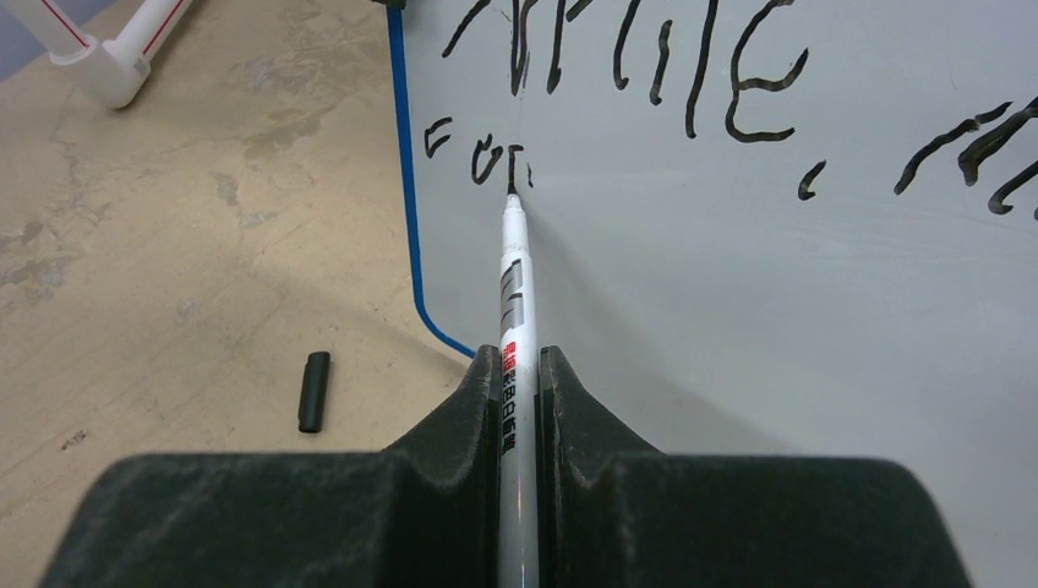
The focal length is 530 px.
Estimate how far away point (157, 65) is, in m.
0.44
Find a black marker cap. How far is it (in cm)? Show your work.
Location: (318, 361)
Edges: (308, 433), (319, 351)
Apparent span = √((319 - 308)² + (433 - 351)²) = 83 px
Physical span ≈ 4.3 cm
Depth = focal length × physical span / apparent span = 530 × 4.3 / 83 = 27.5 cm
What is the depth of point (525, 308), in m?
0.15
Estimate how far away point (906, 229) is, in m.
0.13
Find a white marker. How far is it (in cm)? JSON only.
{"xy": [520, 415], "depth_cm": 11.8}
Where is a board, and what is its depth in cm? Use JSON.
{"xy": [765, 156], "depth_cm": 13.3}
